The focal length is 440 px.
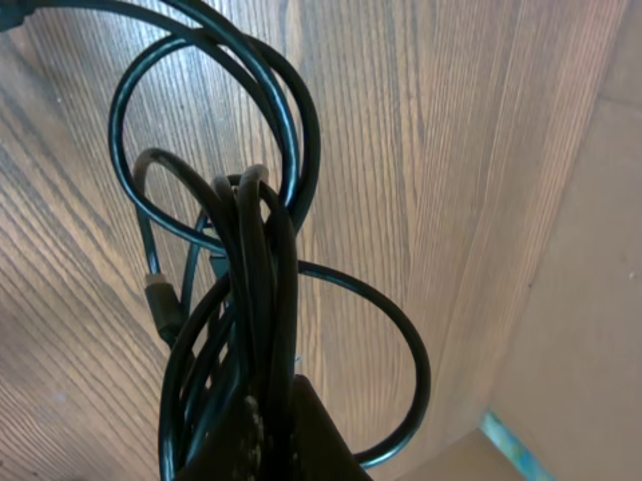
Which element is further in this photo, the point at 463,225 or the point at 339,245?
the point at 463,225

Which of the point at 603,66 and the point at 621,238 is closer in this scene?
the point at 603,66

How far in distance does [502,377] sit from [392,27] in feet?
2.421

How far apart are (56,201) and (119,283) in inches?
3.29

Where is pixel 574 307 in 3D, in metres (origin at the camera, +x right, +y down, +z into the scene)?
(0.366, 0.098, 0.663)

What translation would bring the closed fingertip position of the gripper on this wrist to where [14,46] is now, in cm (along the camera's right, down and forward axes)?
(-15.3, -13.7, 12.0)

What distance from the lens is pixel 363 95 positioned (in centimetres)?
35.0

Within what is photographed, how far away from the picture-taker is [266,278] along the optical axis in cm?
9.0

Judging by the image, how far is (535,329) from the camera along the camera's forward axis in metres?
0.742

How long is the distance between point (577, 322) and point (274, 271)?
0.701 metres

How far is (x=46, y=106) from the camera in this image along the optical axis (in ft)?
0.777

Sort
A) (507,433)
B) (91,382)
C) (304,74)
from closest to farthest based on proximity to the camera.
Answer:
(304,74), (91,382), (507,433)

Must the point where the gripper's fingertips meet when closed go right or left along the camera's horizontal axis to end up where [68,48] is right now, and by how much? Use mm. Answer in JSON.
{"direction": "left", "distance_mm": 130}

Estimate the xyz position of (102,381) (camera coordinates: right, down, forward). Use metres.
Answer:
(-0.193, 0.125, 0.365)

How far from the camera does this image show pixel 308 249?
0.411 m

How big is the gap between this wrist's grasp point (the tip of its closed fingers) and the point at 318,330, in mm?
399

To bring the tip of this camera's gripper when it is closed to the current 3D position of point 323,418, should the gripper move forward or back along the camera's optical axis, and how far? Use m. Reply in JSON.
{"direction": "back", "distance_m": 0.023}

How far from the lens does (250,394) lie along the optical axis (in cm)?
8.0

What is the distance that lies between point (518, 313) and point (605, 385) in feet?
0.488

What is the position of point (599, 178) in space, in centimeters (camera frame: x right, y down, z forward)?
(33.8, -7.6, 56.0)

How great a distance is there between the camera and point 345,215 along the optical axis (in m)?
0.413

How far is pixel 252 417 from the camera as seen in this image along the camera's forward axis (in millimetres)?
70

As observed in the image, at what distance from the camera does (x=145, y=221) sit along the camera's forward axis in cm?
30.0

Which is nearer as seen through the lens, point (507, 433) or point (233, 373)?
point (233, 373)

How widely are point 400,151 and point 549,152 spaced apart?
0.765ft

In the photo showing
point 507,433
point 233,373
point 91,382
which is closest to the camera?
point 233,373

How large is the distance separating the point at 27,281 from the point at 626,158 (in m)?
0.613
